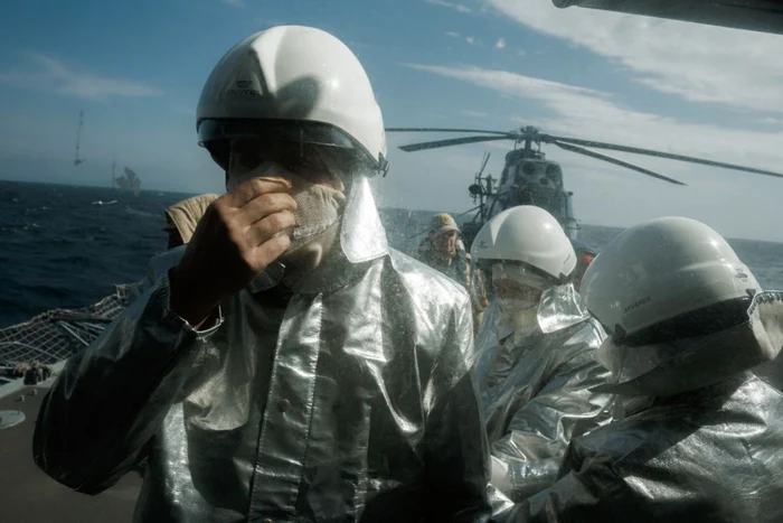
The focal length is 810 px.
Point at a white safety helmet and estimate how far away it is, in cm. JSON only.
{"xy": [292, 95], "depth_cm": 115.5}
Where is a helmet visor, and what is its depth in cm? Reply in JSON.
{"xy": [273, 131], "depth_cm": 114.1}
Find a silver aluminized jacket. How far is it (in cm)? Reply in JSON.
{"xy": [539, 390], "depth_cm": 212.1}
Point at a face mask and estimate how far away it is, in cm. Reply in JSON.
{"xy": [307, 199], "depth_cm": 110.7}
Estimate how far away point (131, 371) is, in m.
0.98
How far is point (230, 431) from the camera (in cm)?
110.9
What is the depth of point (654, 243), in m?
1.39
